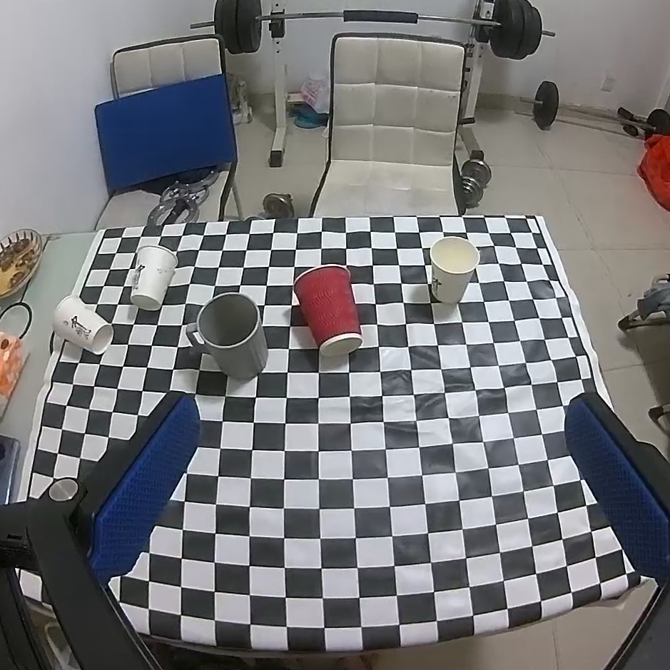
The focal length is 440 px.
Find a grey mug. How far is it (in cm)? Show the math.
Location: (227, 331)
Endpoints: (201, 307), (267, 359)
Span in pixels = sqrt((267 - 201)^2 + (359 - 307)^2) = 84 px
Physical span ≈ 11.4 cm
Depth = focal length * physical span / span in pixels = 440 * 11.4 / 84 = 59.7 cm
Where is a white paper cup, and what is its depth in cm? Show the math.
Location: (454, 257)
Endpoints: (454, 236), (454, 303)
Span in pixels = 303 - 236 = 67 px
Physical span ≈ 10.6 cm
Depth = focal length * physical span / span in pixels = 440 * 10.6 / 67 = 69.6 cm
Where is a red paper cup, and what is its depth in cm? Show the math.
Location: (322, 292)
Endpoints: (318, 266), (336, 355)
Span in pixels = sqrt((336 - 318)^2 + (355 - 266)^2) = 91 px
Physical span ≈ 12.9 cm
Depth = focal length * physical span / span in pixels = 440 * 12.9 / 91 = 62.4 cm
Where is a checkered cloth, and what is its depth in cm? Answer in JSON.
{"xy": [390, 495], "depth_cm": 50.5}
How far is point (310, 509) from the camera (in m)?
0.486
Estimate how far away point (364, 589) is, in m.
0.423
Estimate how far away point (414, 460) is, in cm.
53.7
